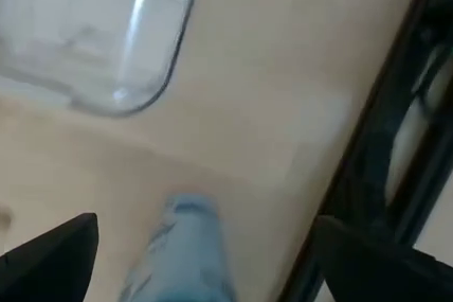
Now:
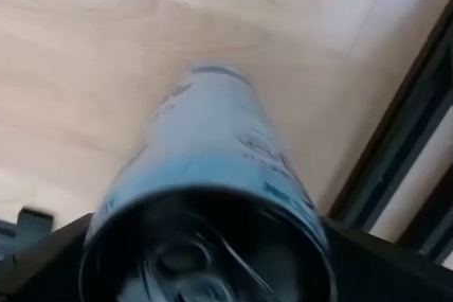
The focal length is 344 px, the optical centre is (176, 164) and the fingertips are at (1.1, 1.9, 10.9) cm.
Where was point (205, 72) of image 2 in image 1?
[184, 212]
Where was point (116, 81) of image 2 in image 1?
[121, 204]
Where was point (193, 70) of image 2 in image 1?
[175, 208]
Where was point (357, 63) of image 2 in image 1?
[287, 196]
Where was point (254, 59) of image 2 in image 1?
[219, 191]
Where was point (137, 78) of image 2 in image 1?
[135, 203]
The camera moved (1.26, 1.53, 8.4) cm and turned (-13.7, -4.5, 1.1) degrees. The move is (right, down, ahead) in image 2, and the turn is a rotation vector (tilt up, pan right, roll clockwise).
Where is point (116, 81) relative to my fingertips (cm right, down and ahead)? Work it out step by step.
Same point in image 1: (121, 204)
Lens distortion: small
With the camera's turn undone = (121, 204) rotated by (13.7, 4.5, -1.1) degrees = (148, 122)
Disparity in y = 122 - 81 = 41 px
Pixels from centre = 122 - 164 = -42 px
Depth = (focal length * move down - pixels from centre * move ahead) / disparity = (344 * 1.53 - (-42) * 8.4) / 41 = (526.32 - (-352.8)) / 41 = 879.12 / 41 = 21.4 cm
Right of the camera = (x - centre x) * depth / focal length = (116 - 176) * 21.4 / 344 = -3.7 cm
Down from the camera = (y - centre y) * depth / focal length = (81 - 164) * 21.4 / 344 = -5.2 cm
Offset = (right, down, depth) - fingertips = (-3.7, -5.2, 21.4) - (1.1, 1.9, 10.9) = (-4.8, -7.1, 10.5) cm
Is that point where the fingertips would close? no
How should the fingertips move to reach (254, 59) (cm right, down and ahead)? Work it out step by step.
Same point in image 1: (219, 191)
Lens distortion: small
With the camera's turn undone = (219, 191) rotated by (13.7, 4.5, -1.1) degrees = (247, 107)
Disparity in y = 107 - 59 = 48 px
Pixels from centre = 107 - 164 = -57 px
Depth = (focal length * move down - pixels from centre * move ahead) / disparity = (344 * 1.53 - (-57) * 8.4) / 48 = (526.32 - (-478.8)) / 48 = 1005.12 / 48 = 20.9 cm
Right of the camera = (x - centre x) * depth / focal length = (254 - 176) * 20.9 / 344 = 4.7 cm
Down from the camera = (y - centre y) * depth / focal length = (59 - 164) * 20.9 / 344 = -6.4 cm
Offset = (right, down, depth) - fingertips = (4.7, -6.4, 20.9) - (1.1, 1.9, 10.9) = (3.6, -8.3, 10.0) cm
Is that point where the fingertips would close? no
